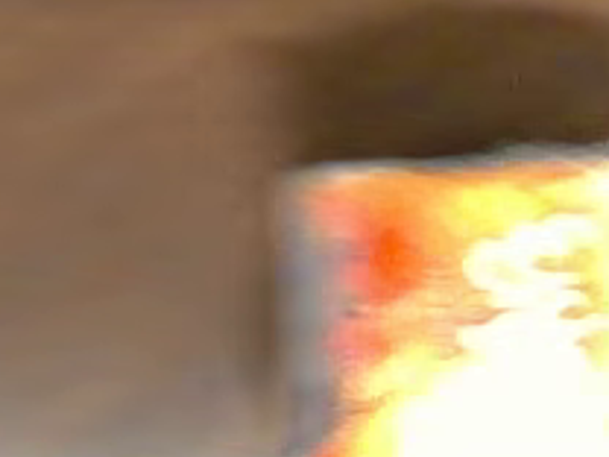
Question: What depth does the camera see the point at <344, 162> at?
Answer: 160 mm.

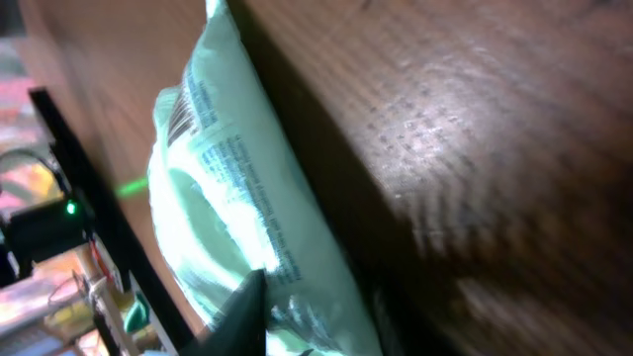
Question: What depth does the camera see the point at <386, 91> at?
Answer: 71 mm.

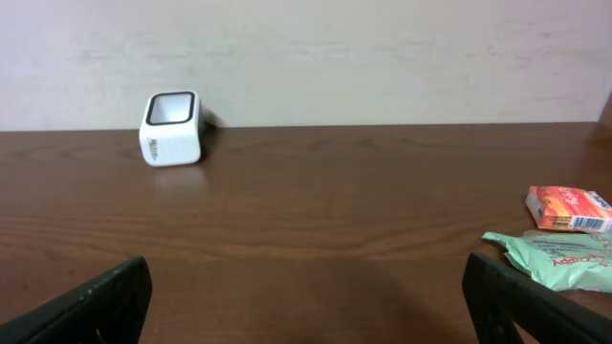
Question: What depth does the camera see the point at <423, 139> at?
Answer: 552 mm.

